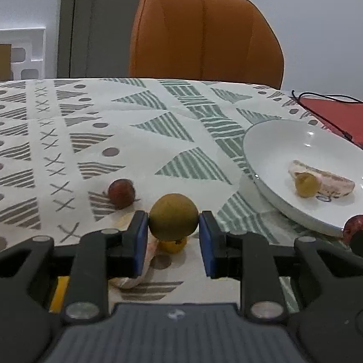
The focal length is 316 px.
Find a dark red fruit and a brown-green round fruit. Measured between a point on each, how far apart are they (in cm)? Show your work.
Dark red fruit: at (121, 192), depth ≈ 26.8 cm
Brown-green round fruit: at (172, 216), depth ≈ 13.9 cm
Offset across the image ≈ 4.6 cm
Depth offset = 26.8 − 13.9 = 12.9 cm
Straight-line distance = √(offset across the image² + depth offset²) = √(4.6² + 12.9²) = 13.7 cm
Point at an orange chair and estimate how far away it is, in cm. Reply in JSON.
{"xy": [203, 37], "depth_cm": 82.7}
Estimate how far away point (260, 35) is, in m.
0.85
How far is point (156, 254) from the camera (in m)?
0.24
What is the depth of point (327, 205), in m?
0.32
